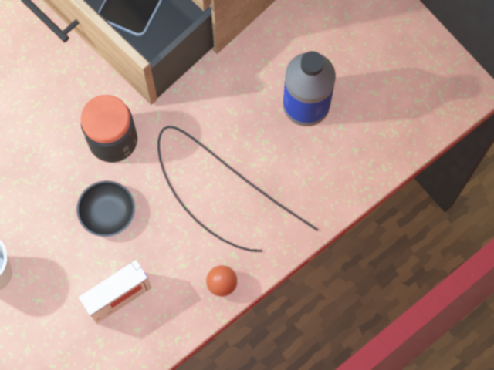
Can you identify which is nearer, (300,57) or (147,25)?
(300,57)

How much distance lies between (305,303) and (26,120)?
76.2cm

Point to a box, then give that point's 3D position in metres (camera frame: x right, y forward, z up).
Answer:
(116,292), at (-0.171, 1.507, -0.141)

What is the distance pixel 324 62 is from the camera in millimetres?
1533

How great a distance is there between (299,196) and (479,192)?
0.745m

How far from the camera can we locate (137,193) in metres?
1.618

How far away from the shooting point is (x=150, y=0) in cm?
168.5

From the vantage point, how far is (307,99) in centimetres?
154.4

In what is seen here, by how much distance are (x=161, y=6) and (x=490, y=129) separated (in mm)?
544

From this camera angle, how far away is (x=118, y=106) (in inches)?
61.07

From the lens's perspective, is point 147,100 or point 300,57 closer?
point 300,57

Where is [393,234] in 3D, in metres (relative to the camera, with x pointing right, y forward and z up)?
(0.284, 2.233, -0.097)

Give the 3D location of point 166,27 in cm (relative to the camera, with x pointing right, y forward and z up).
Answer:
(-11.8, 168.1, 23.0)

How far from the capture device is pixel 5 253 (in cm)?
149.9

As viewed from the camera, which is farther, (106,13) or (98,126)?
(106,13)

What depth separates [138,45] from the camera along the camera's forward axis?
5.489 ft

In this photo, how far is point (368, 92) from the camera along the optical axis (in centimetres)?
166.2

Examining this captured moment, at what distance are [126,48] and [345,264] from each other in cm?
84.3
